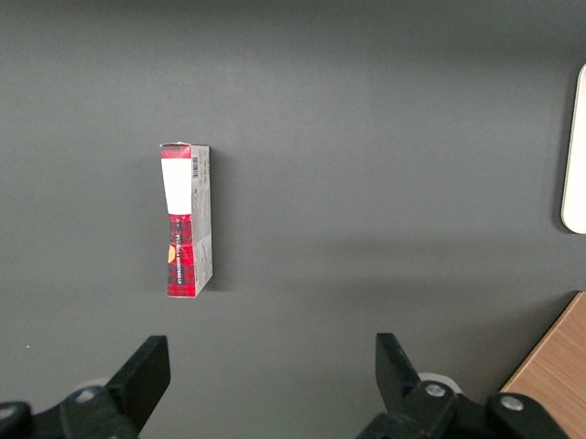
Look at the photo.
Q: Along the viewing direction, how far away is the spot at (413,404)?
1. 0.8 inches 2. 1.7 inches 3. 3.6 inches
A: 3
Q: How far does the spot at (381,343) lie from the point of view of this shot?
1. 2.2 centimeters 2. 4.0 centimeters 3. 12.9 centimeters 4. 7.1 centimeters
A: 3
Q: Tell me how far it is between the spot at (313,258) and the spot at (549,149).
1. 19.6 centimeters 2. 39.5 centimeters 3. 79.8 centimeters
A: 2
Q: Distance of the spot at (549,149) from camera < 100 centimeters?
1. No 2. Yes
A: 2
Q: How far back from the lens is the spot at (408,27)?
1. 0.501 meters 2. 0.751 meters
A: 1
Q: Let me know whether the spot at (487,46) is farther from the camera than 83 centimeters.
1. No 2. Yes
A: 1
